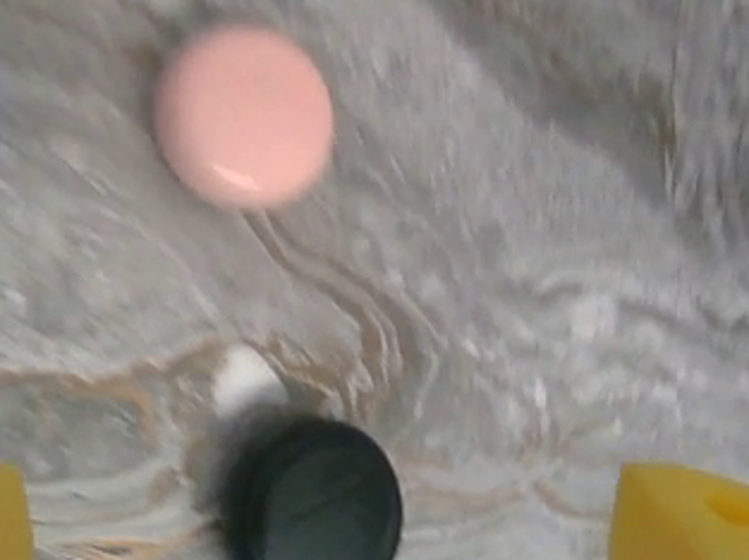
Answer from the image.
Prompt: I'd like to know the width of the pink case at (x=245, y=113).
Response: 4.8 cm

Prompt: How distant is the pink case at (x=245, y=113) from the black case at (x=312, y=515)?
Response: 10.1 cm

